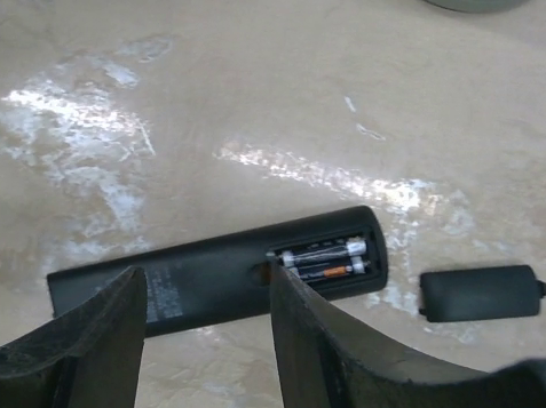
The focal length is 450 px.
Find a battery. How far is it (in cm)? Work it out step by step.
Location: (321, 252)
Edges: (280, 259), (365, 244)
Size in the image = sqrt((365 - 280)^2 + (259 - 244)^2) = 86 px
Physical size ≈ 4.3 cm
Depth = focal length * physical size / size in the image = 450 * 4.3 / 86 = 22.5 cm
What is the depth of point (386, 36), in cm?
24.3
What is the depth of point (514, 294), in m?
0.231
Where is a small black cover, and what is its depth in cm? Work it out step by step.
Location: (498, 292)
Edges: (481, 269), (485, 319)
Size in the image = sqrt((485 - 481)^2 + (319 - 269)^2) = 50 px
Physical size ≈ 2.6 cm
Depth = focal length * physical size / size in the image = 450 * 2.6 / 50 = 23.4 cm
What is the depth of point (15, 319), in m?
0.263
